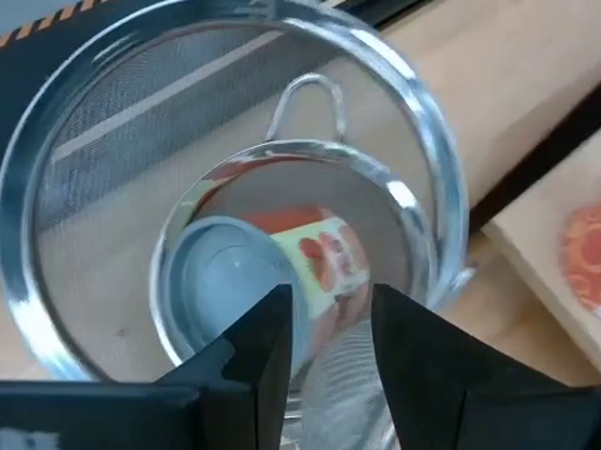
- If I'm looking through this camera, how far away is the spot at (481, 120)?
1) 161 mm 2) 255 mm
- 2
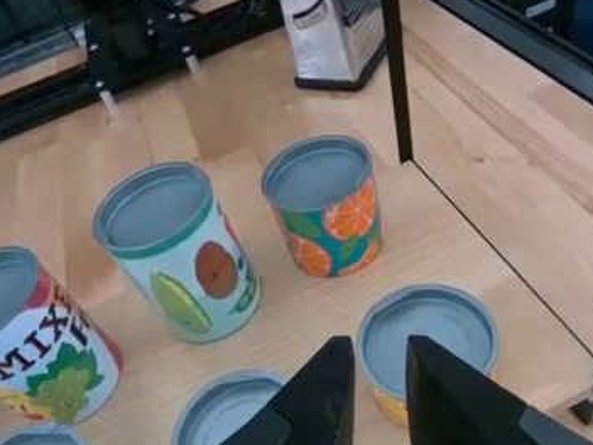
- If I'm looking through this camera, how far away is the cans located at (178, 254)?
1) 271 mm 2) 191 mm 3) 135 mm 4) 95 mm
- 1
